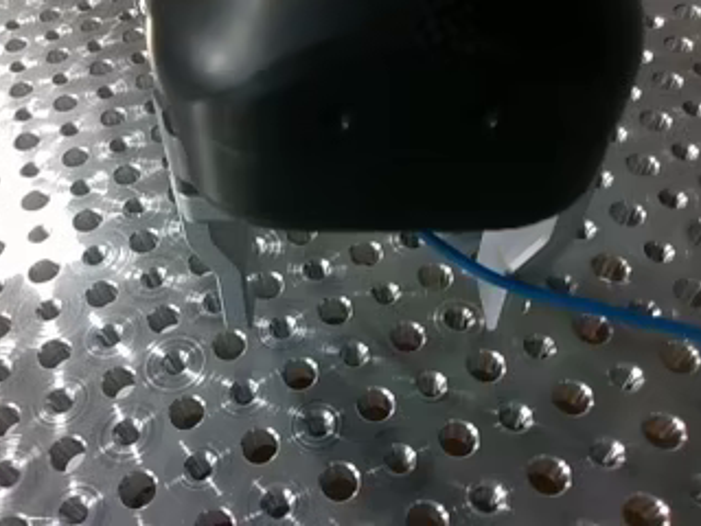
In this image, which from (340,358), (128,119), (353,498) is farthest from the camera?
(128,119)

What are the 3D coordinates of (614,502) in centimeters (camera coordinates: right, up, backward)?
(5.6, -5.1, -14.2)

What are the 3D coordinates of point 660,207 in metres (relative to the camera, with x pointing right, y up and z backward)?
(0.085, 0.015, -0.188)

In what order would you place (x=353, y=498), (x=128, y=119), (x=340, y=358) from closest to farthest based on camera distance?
(x=353, y=498), (x=340, y=358), (x=128, y=119)

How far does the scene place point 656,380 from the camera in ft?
0.518

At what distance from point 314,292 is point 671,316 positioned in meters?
0.089

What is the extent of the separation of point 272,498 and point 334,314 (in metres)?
0.051

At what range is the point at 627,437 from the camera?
0.493 ft

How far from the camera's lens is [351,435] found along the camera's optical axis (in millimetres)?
152

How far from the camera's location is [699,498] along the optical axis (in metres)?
0.143

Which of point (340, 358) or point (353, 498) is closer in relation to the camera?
point (353, 498)

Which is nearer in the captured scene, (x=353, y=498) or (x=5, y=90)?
(x=353, y=498)

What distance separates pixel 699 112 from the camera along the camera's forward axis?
21.4cm

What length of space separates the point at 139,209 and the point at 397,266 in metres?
0.080

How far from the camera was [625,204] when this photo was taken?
190 mm

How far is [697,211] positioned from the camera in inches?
7.36

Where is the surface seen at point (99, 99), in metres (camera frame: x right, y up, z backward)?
(-0.086, 0.056, -0.228)

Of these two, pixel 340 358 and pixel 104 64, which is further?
pixel 104 64

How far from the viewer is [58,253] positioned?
0.189m

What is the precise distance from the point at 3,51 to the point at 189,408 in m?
0.170

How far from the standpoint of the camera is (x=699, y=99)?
213 mm

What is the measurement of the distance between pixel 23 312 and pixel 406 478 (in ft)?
0.364

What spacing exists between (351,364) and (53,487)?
7.5 cm
